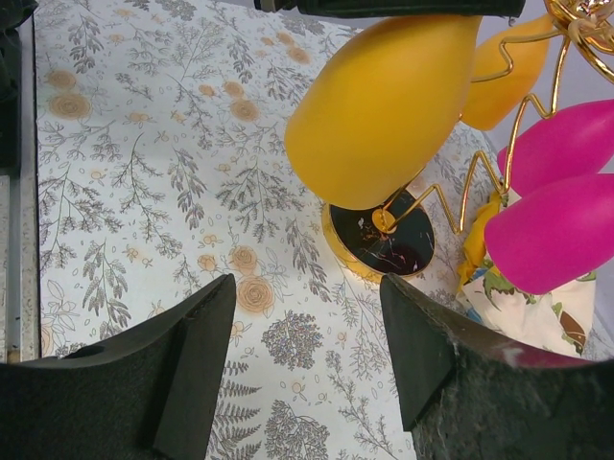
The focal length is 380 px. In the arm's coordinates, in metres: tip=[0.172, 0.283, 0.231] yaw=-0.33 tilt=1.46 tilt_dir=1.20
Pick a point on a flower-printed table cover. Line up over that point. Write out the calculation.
Flower-printed table cover: at (167, 98)
Where the gripper would land: (218, 386)
Error right in the image ≈ -0.109 m
Error up in the image ≈ 0.328 m
Image right, in the arm's axes = (cos(yaw), sin(yaw)) = (cos(-0.33), sin(-0.33)) = (0.946, -0.324)
Image up, in the arm's axes = (-sin(yaw), cos(yaw)) = (0.324, 0.946)
Move = error right * image right + error up * image up = -0.109 * (0.946, -0.324) + 0.328 * (0.324, 0.946) = (0.003, 0.346) m
Goal = tip + move = (0.172, 0.283) + (0.003, 0.346) = (0.175, 0.629) m
Distance to move = sqrt(0.003^2 + 0.346^2) = 0.346 m
Lined up before the move (within 0.02 m)? 0.346 >= 0.02, so no
